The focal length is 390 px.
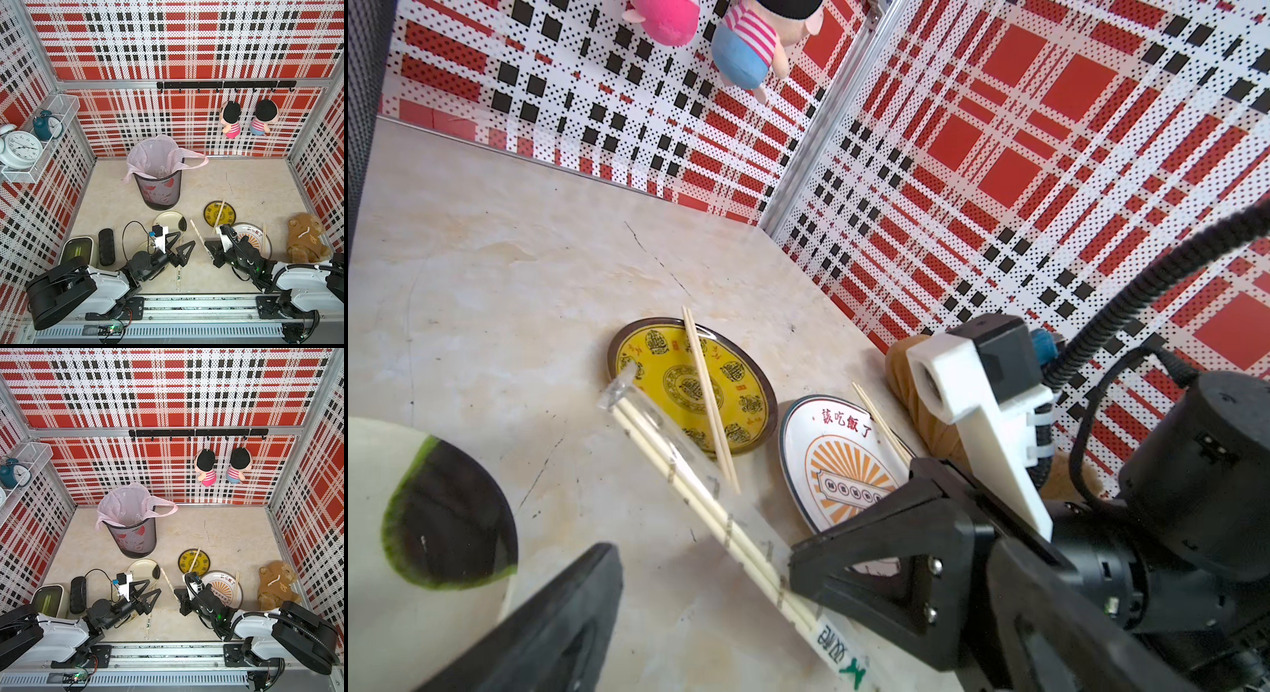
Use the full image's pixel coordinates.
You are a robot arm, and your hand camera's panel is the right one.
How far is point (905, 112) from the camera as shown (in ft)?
2.38

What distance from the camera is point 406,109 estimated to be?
42.5cm

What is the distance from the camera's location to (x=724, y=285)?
532 millimetres

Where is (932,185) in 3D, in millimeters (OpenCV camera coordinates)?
(225, -274, 708)

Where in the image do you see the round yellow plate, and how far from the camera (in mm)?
(749, 403), 366 mm

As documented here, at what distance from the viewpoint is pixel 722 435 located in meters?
0.29

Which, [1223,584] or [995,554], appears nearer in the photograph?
[995,554]

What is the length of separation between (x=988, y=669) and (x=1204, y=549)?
10.1cm

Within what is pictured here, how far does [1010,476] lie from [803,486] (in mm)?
184

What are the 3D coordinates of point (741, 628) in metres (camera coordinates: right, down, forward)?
(-0.038, 0.150, 0.221)

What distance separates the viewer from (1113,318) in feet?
0.53

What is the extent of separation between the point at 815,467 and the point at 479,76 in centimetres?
56.9

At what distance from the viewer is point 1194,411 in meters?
0.17

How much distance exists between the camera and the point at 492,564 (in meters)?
0.17

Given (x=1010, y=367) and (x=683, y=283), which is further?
(x=683, y=283)

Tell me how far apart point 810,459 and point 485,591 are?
237 millimetres

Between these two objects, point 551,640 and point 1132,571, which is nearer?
point 551,640

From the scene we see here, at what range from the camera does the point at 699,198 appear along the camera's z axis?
742mm
